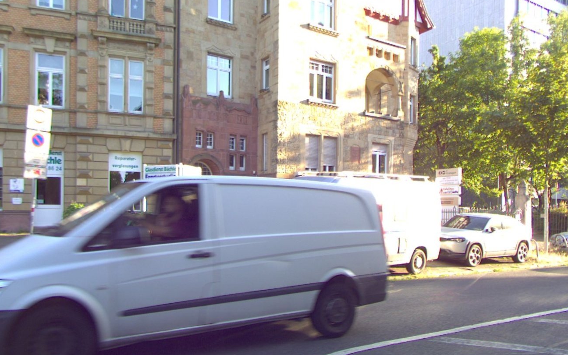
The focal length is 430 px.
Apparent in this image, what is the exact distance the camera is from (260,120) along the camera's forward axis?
69.9 feet

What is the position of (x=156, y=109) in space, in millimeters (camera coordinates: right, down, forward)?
(-5659, -2865, 18852)

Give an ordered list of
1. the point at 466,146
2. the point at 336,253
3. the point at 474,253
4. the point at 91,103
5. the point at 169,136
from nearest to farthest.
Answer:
1. the point at 336,253
2. the point at 474,253
3. the point at 91,103
4. the point at 169,136
5. the point at 466,146

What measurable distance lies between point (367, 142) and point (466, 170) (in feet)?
43.1

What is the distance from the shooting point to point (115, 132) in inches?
715

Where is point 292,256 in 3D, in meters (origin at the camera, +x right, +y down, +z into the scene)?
(0.09, 0.87, 4.91)

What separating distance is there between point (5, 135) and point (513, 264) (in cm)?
1899

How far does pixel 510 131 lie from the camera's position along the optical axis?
1791 cm

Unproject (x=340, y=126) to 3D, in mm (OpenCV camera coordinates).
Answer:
(2787, -2475, 22441)

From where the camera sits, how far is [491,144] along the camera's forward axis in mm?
30409

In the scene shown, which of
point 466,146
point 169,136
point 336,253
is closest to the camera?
point 336,253

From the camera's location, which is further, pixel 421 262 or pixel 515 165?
pixel 515 165

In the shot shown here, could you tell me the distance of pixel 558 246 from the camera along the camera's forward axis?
17.6 metres

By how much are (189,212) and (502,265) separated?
1228cm

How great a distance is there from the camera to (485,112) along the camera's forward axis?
17.8 meters

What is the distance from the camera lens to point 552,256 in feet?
53.4

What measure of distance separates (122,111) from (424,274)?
13754 millimetres

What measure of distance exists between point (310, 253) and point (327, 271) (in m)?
0.33

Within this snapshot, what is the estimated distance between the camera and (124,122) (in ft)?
60.0

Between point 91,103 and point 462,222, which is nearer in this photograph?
point 462,222

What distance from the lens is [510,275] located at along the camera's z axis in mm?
11086

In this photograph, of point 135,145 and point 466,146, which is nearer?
point 135,145

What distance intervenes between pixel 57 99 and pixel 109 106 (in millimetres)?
2135
